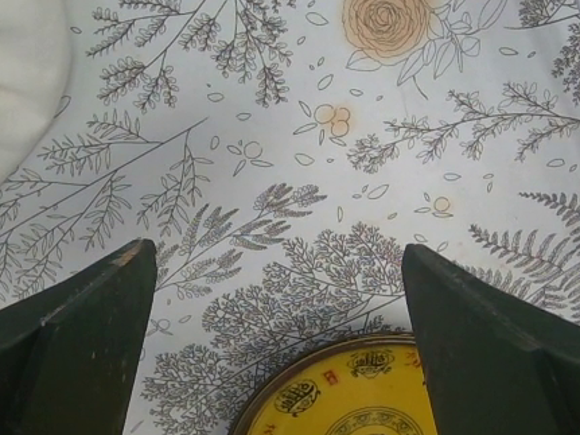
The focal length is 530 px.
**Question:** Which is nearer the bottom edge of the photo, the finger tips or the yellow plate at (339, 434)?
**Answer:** the yellow plate at (339, 434)

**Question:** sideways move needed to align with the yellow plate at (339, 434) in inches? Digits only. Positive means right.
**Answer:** 1.2

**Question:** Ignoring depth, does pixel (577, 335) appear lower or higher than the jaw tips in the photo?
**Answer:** lower

